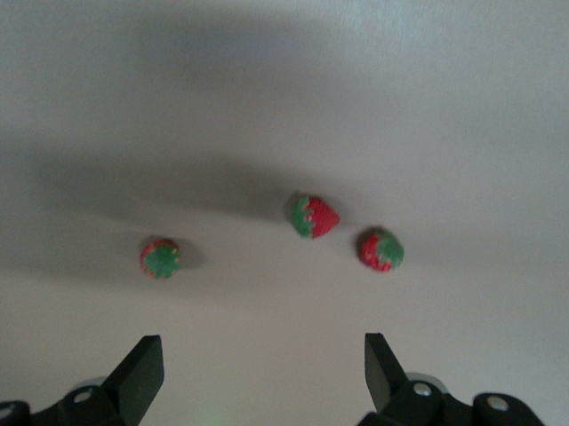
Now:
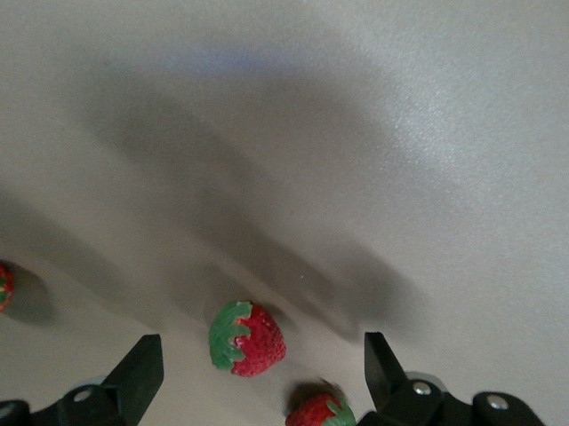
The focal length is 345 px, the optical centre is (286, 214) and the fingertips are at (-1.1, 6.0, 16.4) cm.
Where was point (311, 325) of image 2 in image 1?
[351, 198]
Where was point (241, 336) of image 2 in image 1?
[309, 215]
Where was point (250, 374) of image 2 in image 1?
[325, 235]
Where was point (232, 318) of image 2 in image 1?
[302, 209]
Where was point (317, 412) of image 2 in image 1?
[373, 242]
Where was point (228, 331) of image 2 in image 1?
[302, 214]
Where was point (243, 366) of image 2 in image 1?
[319, 232]
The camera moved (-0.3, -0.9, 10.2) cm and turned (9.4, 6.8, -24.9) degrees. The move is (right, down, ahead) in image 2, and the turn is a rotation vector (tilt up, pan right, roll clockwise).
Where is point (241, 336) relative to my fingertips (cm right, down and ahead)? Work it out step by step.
In image 1: (309, 215)
Lens distortion: small
Without the rotation = (309, 215) rotated by (-9.4, -6.8, 24.9) degrees = (254, 271)
Shift in y = 271 - 336 = -65 px
Pixels from centre = 271 - 214 = 57 px
Depth = (focal length * move down - pixels from centre * move ahead) / shift = (345 * (-0.9) - 57 * 10.2) / (-65) = (-310.5 - 581.4) / (-65) = -891.9 / (-65) = 13.7 cm
Right of the camera = (x - centre x) * depth / focal length = (241 - 286) * 13.7 / 345 = -1.8 cm
Down from the camera = (y - centre y) * depth / focal length = (336 - 214) * 13.7 / 345 = 4.8 cm
From the fingertips = (right, down, depth) - fingertips = (-1.8, 4.8, 13.7) - (-1.1, 6.0, 16.4) = (-0.7, -1.2, -2.7) cm
If I closed now, would that point be between the fingertips? maybe
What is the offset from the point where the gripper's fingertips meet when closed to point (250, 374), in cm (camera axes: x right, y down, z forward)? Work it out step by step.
In image 1: (325, 235)
Lens distortion: small
Without the rotation = (325, 235) rotated by (-9.4, -6.8, 24.9) degrees = (261, 297)
Shift in y = 297 - 374 = -77 px
Pixels from centre = 297 - 214 = 83 px
Depth = (focal length * move down - pixels from centre * move ahead) / shift = (345 * (-0.9) - 83 * 10.2) / (-77) = (-310.5 - 846.6) / (-77) = -1157.1 / (-77) = 15.0 cm
Right of the camera = (x - centre x) * depth / focal length = (250 - 286) * 15.0 / 345 = -1.6 cm
Down from the camera = (y - centre y) * depth / focal length = (374 - 214) * 15.0 / 345 = 7.0 cm
From the fingertips = (right, down, depth) - fingertips = (-1.6, 7.0, 15.0) - (-1.1, 6.0, 16.4) = (-0.5, 1.0, -1.4) cm
If I closed now, would that point be between the fingertips? yes
